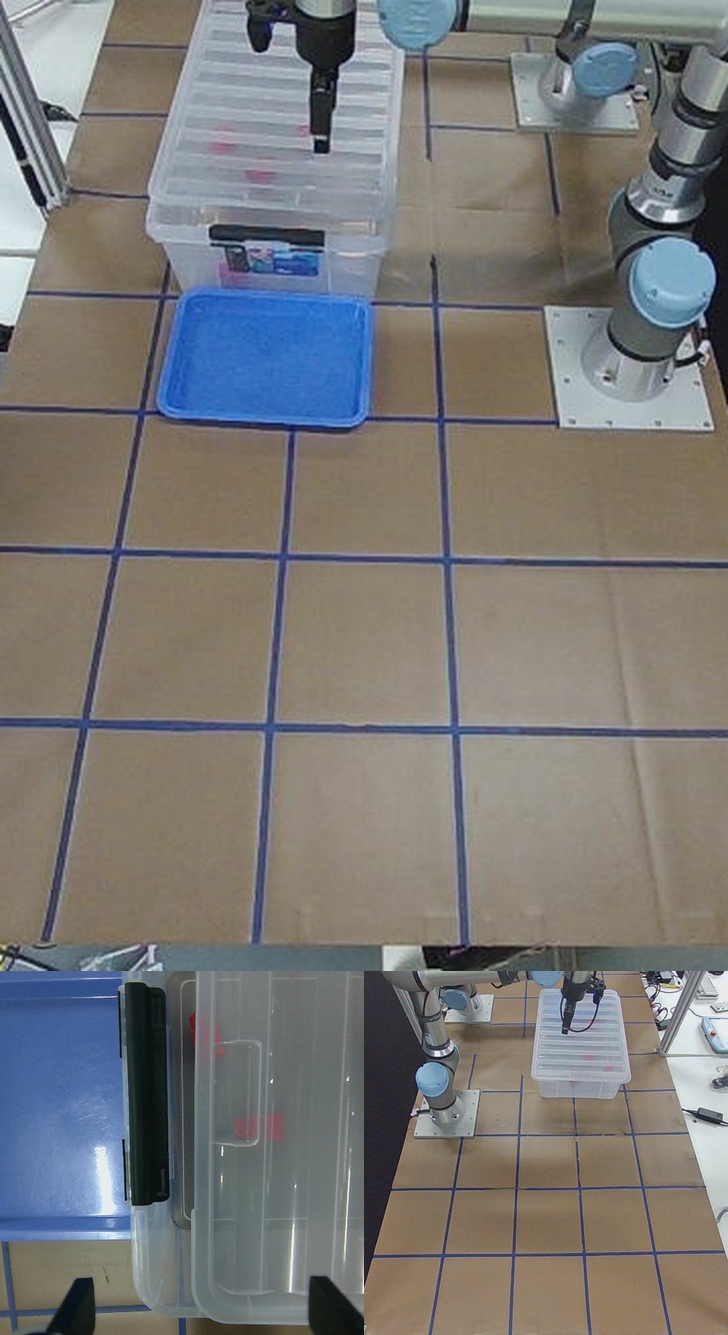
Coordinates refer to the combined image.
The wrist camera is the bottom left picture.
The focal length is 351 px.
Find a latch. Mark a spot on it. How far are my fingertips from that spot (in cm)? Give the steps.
Where the fingertips would meet: at (203, 1280), depth ~ 16.0 cm
Latch: at (147, 1092), depth ~ 28.7 cm
Forward = object depth - fingertip depth = 28.7 - 16.0 = 12.7 cm
Right of the fingertips ~ -3.6 cm
Down from the fingertips ~ -10.8 cm
Straight-line distance = sqrt(forward**2 + right**2 + down**2) = sqrt(12.7**2 + (-3.6)**2 + (-10.8)**2) = 17.1 cm
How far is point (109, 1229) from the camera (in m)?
0.460
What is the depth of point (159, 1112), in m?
0.294
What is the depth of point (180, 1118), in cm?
45.8
